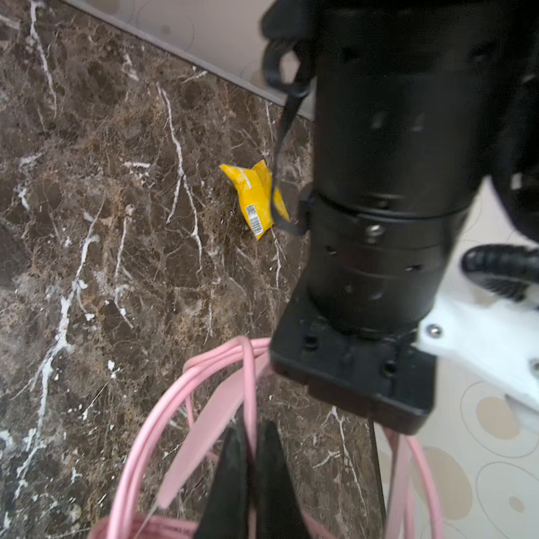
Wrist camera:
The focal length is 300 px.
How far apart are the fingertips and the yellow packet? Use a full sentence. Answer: Right now, the yellow packet is 44.9 cm from the gripper tips.
